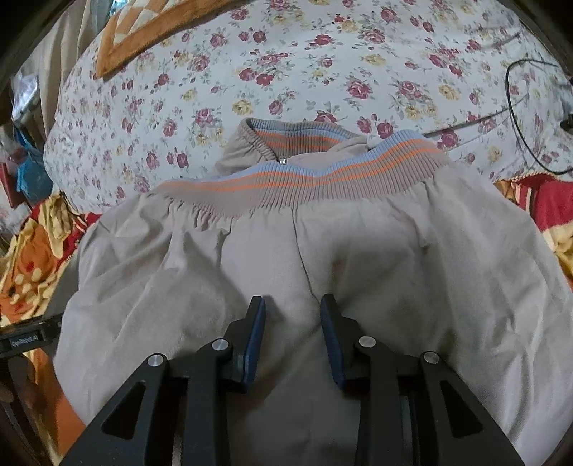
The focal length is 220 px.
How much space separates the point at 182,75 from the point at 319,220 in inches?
12.67

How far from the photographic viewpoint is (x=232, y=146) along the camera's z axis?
218 millimetres

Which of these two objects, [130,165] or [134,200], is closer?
[134,200]

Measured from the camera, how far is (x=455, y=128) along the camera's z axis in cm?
18.0

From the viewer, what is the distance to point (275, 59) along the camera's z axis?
0.694 ft

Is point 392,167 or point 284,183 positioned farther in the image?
point 284,183

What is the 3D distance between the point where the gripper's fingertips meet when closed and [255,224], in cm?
6.4

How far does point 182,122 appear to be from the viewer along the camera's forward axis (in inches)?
9.70

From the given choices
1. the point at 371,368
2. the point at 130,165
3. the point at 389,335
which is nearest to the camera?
the point at 371,368

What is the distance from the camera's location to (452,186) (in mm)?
110

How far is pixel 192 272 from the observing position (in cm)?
12.5

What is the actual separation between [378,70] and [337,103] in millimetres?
77

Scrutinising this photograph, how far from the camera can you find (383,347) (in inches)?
2.82

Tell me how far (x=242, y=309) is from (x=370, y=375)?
79 millimetres

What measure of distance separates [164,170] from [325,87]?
0.808 feet

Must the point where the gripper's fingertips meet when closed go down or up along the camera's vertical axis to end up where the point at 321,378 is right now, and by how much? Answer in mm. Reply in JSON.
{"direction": "down", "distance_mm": 24}

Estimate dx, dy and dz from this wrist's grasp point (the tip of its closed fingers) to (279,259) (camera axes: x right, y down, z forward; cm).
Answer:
(-0.8, -2.8, 0.3)

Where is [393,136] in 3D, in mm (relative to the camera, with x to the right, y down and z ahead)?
(83, -89, 150)

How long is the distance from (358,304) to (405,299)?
0.083 feet

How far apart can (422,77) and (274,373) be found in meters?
0.322

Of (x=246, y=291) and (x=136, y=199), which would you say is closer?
(x=246, y=291)

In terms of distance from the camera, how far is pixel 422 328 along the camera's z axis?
0.086 meters

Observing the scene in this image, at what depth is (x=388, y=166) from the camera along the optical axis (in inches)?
5.71

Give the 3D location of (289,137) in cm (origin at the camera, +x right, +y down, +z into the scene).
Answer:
(-0.2, -11.3, 21.2)

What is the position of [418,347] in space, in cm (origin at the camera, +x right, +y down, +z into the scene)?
(6.0, 4.8, 8.3)

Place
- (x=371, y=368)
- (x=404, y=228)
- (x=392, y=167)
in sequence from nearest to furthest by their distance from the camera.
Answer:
(x=371, y=368) → (x=404, y=228) → (x=392, y=167)

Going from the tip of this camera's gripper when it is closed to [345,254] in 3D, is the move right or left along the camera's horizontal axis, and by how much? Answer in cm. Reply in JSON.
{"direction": "right", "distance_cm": 3.0}
